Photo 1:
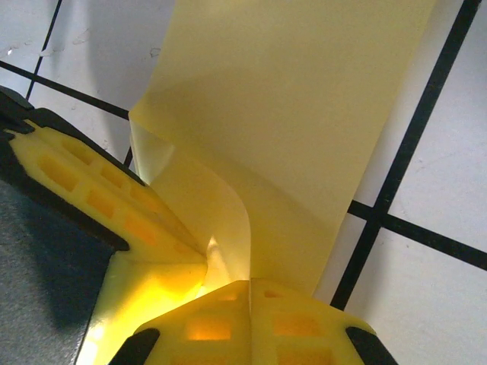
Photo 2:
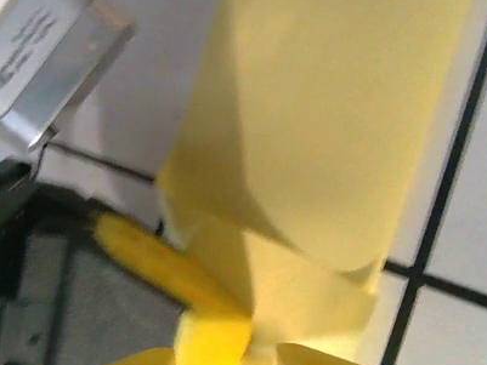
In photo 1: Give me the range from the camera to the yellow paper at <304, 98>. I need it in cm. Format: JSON {"answer_cm": 9.6}
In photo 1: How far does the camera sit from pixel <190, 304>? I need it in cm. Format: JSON {"answer_cm": 7.4}
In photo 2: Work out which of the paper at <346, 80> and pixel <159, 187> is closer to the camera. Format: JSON {"answer": "paper at <346, 80>"}
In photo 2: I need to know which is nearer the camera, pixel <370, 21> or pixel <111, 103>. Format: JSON {"answer": "pixel <370, 21>"}
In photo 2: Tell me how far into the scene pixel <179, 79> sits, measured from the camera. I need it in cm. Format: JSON {"answer_cm": 20.2}
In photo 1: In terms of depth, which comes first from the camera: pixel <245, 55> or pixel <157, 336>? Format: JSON {"answer": "pixel <157, 336>"}
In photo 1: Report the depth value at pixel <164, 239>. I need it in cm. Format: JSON {"answer_cm": 8.3}
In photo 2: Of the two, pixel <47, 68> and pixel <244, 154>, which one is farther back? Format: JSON {"answer": "pixel <244, 154>"}
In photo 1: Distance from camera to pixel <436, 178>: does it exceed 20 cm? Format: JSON {"answer": false}
